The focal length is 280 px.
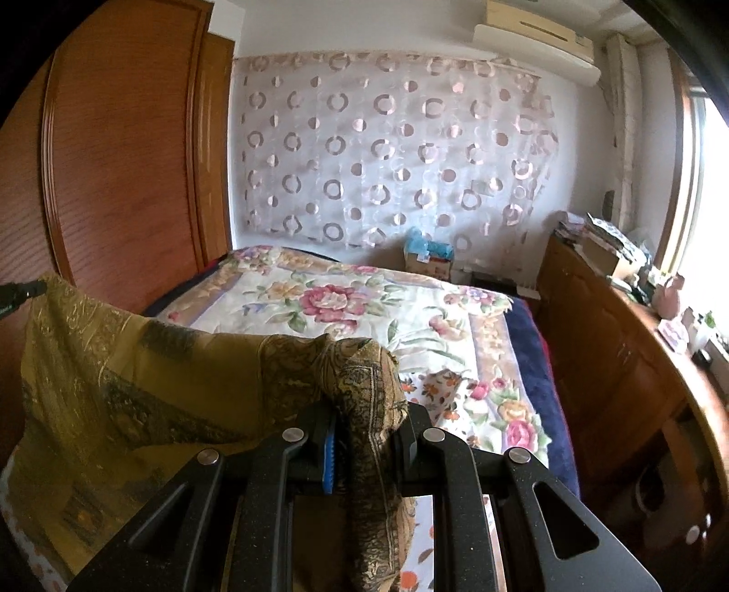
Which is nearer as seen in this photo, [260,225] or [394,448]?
[394,448]

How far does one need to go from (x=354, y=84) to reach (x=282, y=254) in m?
1.182

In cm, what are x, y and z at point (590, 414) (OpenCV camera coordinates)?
(106.9, 48.5, 94.2)

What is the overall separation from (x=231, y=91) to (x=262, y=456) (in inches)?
90.45

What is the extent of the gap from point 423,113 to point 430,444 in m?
1.834

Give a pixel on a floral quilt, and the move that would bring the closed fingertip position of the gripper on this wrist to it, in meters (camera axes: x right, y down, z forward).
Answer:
(364, 300), offset (0.005, -0.078, 0.929)

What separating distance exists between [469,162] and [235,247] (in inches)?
72.34

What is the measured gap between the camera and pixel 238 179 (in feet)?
5.865

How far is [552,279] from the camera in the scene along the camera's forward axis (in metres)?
1.521

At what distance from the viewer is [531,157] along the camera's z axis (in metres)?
1.367

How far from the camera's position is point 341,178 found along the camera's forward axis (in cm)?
169.1

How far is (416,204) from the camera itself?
1712 millimetres

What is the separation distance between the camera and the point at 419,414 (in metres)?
0.089

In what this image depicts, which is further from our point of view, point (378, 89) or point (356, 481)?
point (378, 89)

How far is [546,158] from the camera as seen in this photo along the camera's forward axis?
1343 mm

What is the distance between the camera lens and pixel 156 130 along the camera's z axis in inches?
24.76

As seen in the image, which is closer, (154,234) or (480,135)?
(154,234)

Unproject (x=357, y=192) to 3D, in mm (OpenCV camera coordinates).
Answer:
(-36, -771, 1724)
